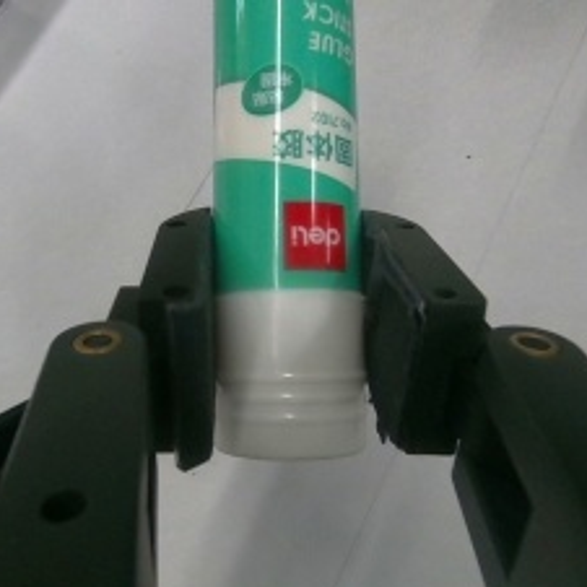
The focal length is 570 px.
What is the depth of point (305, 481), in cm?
16.1
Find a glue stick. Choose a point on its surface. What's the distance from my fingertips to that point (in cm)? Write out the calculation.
Where the fingertips would meet: at (271, 287), depth: about 10.8 cm
Glue stick: at (289, 367), depth: about 7.8 cm
Ahead = object depth - fingertip depth = 7.8 - 10.8 = -3.0 cm
Right of the fingertips: about 0.1 cm
Down from the fingertips: about 1.2 cm
Total distance = sqrt(ahead^2 + right^2 + down^2) = sqrt((-3.0)^2 + 0.1^2 + 1.2^2) = 3.2 cm
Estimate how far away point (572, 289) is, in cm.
17.4
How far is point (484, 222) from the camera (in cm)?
18.1
